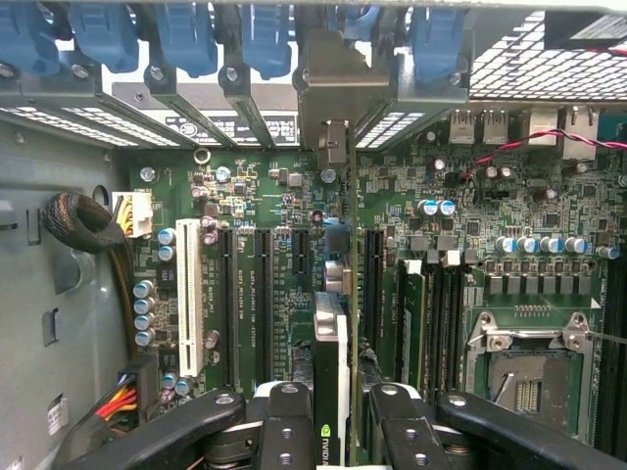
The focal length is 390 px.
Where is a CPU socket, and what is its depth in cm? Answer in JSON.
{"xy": [529, 376], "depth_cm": 22.7}
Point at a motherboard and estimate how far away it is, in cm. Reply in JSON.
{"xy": [273, 196], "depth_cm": 21.6}
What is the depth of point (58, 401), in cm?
16.5
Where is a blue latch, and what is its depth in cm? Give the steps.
Position in the image: (185, 35)
Edge pixels: (160, 44), (213, 31)
Apparent size = √((213 - 160)² + (44 - 31)²) = 55 px
True size ≈ 1.3 cm
Depth = focal length × true size / apparent size = 390 × 1.3 / 55 = 9.2 cm
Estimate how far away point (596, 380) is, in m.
0.23
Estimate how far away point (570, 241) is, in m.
0.22
